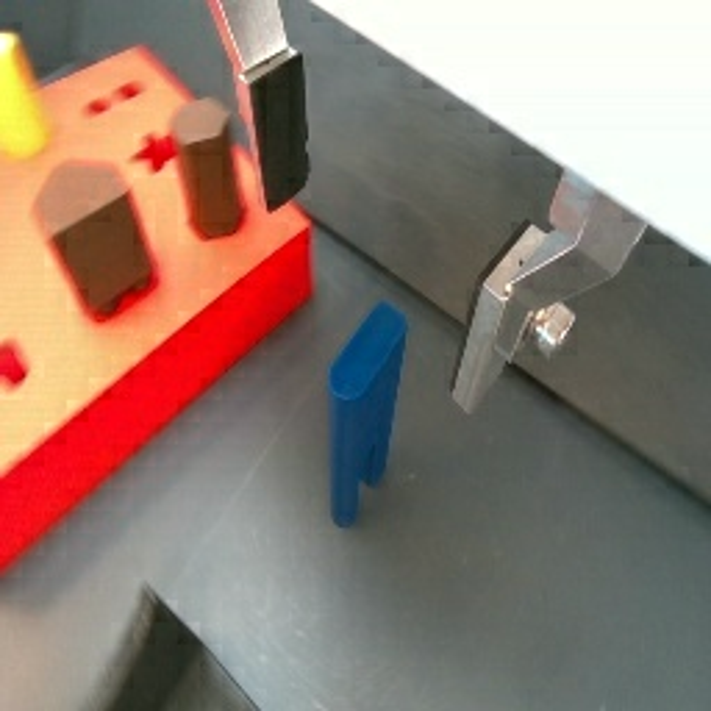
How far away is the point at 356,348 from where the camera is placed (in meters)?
0.167

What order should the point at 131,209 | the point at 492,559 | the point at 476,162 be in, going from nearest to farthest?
the point at 131,209 < the point at 492,559 < the point at 476,162

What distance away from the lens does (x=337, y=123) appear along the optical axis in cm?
32.1

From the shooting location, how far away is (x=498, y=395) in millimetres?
278

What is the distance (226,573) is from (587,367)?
0.227 m

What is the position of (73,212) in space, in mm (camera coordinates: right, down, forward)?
(-126, -49, 197)

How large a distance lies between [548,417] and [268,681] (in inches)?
7.79

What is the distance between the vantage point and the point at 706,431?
0.239m

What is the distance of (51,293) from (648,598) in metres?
0.347

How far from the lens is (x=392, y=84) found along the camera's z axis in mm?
301

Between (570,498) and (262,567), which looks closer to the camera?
(262,567)

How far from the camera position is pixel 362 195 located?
1.041 ft

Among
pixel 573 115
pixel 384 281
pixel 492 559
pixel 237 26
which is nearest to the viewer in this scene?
pixel 573 115

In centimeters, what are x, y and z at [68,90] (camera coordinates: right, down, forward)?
(-21.6, -15.4, 33.2)

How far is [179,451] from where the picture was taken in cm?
25.5

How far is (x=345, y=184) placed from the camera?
1.058 feet

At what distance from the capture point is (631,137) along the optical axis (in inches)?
2.45

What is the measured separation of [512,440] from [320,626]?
13.9 cm

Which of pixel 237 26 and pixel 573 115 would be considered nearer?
pixel 573 115

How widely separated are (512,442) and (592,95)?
221mm

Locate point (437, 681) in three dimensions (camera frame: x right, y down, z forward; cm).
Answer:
(4.3, 11.7, 20.6)

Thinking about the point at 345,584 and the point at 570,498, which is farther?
the point at 570,498

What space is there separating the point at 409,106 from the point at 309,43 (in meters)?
0.091
